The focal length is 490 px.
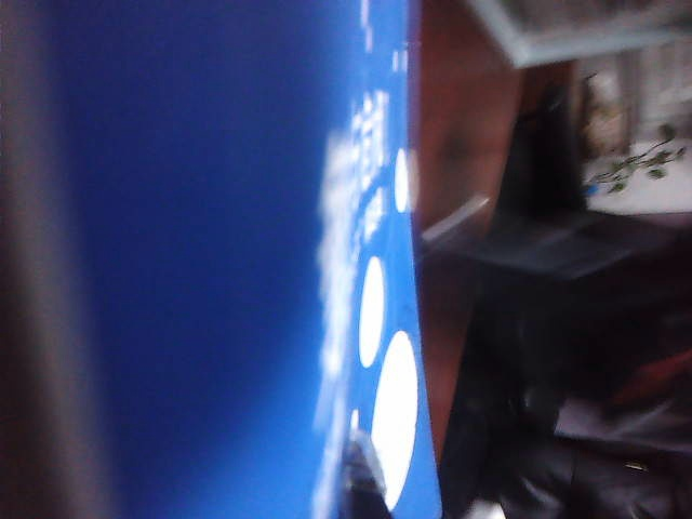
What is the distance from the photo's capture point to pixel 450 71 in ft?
0.905
